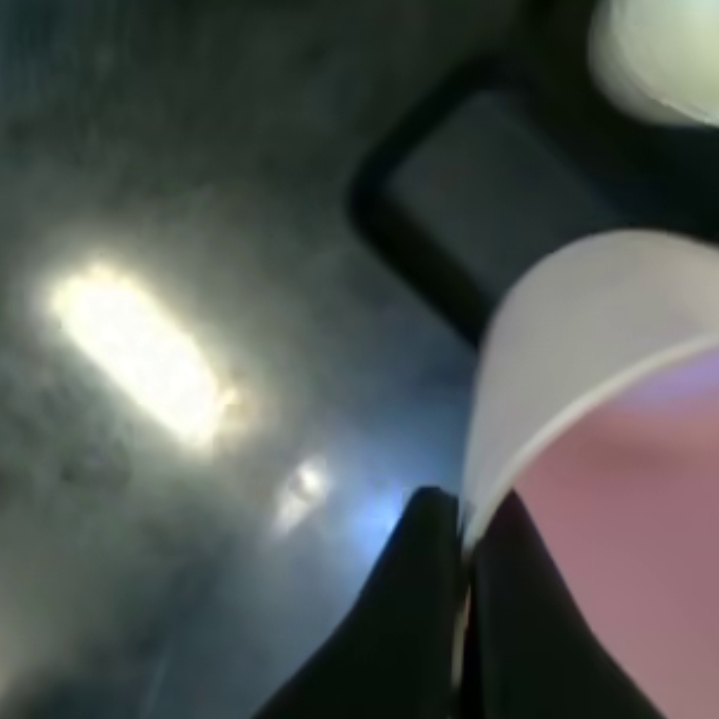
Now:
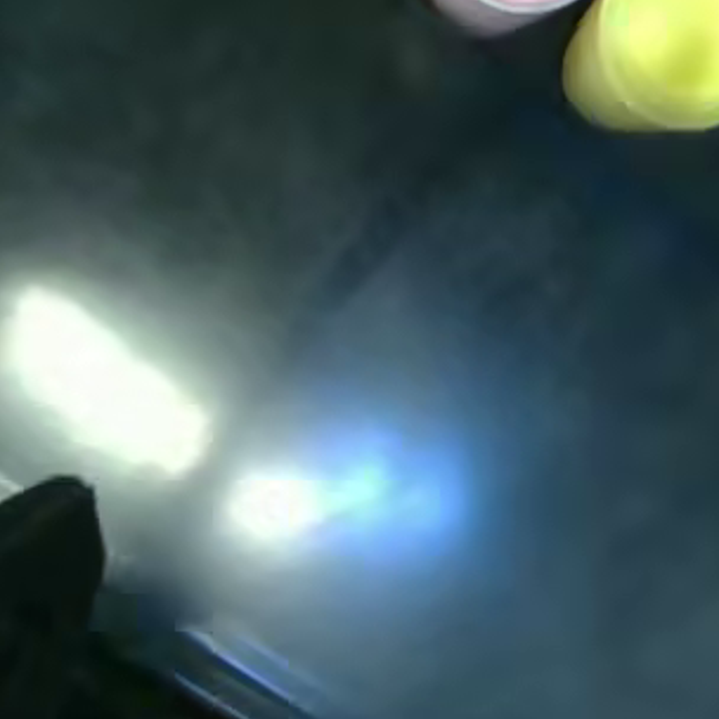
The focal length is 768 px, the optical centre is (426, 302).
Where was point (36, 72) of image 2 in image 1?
out of view
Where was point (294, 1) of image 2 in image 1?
[246, 221]
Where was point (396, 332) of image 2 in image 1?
[317, 599]
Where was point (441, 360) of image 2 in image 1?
hidden
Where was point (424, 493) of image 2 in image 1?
out of view
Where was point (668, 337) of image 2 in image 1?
hidden
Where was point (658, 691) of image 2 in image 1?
out of view
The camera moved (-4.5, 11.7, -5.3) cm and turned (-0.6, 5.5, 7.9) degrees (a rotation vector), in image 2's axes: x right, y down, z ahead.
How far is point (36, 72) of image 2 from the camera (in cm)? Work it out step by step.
Match in image 1: out of view, so can't triangulate
Estimated depth ≈ 34.3 cm
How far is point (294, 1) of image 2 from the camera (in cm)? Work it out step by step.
Match in image 1: (246, 221)
Lens distortion: small
Without the rotation = (246, 221) rotated by (0.6, -5.5, -7.9) degrees = (156, 242)
Disparity in y = 242 - 1 = 241 px
Pixels from centre = 242 - 302 = -60 px
Depth = (focal length * move down - pixels from centre * move ahead) / disparity = (768 * 11.7 - (-60) * (-5.3)) / 241 = (8985.6 - 318) / 241 = 8667.6 / 241 = 36.0 cm
